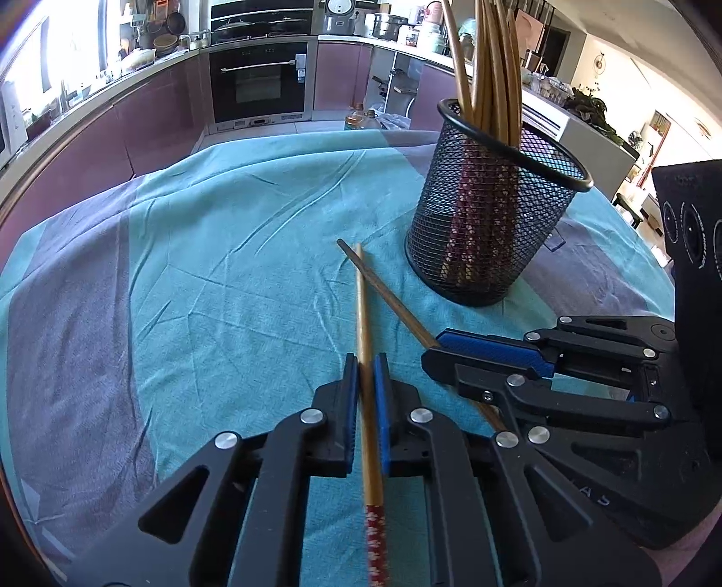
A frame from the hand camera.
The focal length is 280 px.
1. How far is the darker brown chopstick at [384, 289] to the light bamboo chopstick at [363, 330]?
0.029 m
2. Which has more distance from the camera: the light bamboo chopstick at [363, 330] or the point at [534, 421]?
the light bamboo chopstick at [363, 330]
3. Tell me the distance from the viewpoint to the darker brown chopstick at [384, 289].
0.153 m
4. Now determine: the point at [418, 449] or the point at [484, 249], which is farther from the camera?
the point at [484, 249]
